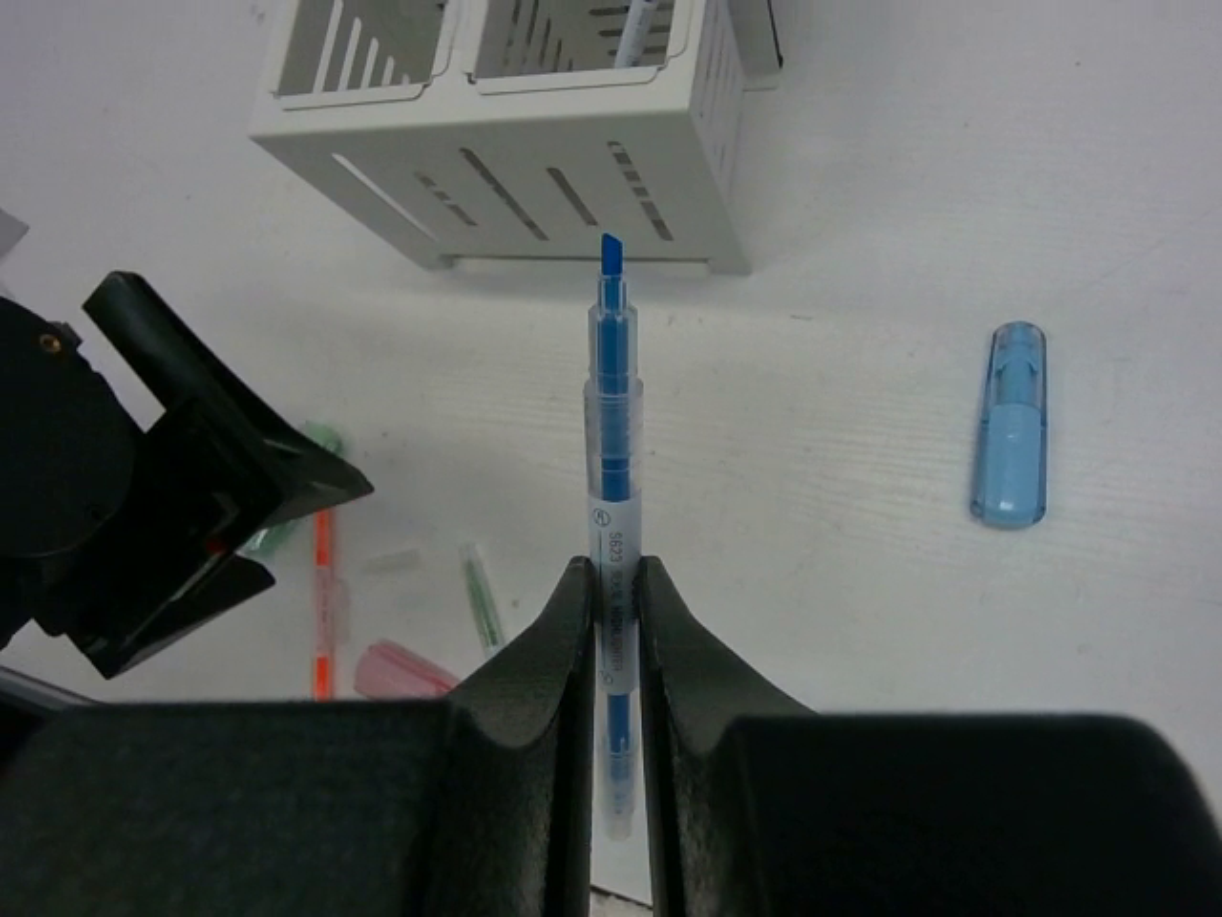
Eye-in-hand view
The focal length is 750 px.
The organizer located at (556,191) and the pen located at (640,29) sit about 7 centimeters from each other.
At full length, the blue marker measures close to 9 centimeters.
The range from the camera to the blue marker is 30 centimeters.
